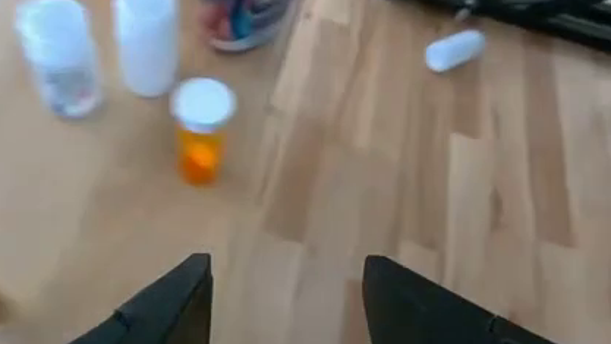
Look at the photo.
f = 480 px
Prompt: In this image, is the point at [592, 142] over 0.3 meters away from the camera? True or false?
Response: True.

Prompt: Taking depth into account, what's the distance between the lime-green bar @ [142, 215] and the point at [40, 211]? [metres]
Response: I don't see a lime-green bar.

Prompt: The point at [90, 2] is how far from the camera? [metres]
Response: I'd estimate 0.311 meters.

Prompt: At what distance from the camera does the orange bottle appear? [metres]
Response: 0.214 meters.

